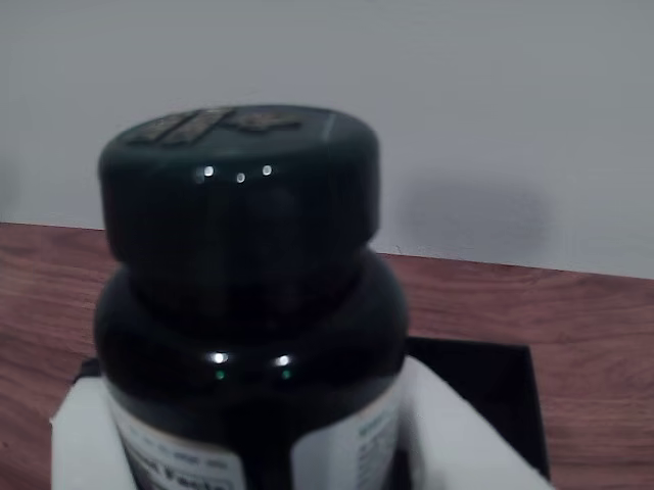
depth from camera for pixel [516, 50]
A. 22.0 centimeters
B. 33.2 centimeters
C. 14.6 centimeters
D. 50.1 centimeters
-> B
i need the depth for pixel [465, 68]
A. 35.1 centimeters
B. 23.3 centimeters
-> A
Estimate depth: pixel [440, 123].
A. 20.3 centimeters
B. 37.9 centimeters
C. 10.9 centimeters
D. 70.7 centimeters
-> B
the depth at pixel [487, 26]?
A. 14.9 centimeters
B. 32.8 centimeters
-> B
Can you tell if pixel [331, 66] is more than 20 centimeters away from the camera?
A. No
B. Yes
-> B
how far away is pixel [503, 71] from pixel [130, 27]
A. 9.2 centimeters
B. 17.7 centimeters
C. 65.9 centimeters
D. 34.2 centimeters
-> D
